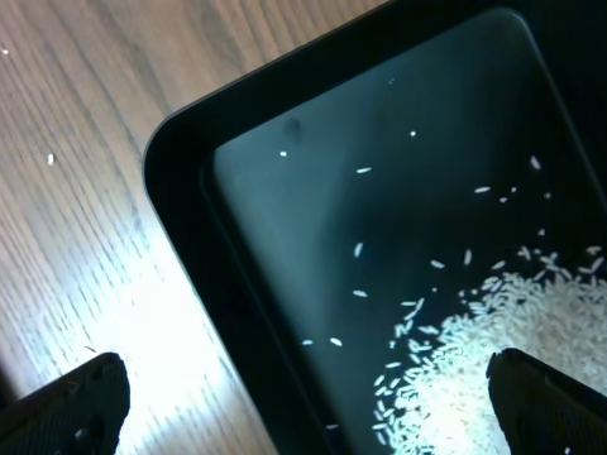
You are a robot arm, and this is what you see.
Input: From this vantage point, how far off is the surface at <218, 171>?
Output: 0.196 m.
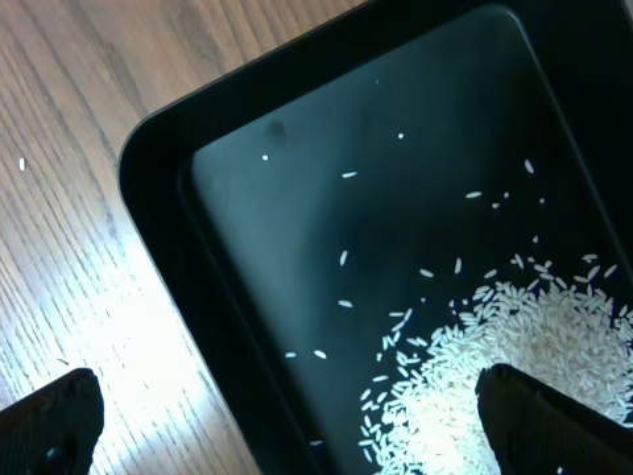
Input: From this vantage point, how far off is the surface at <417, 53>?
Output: 0.186 m.
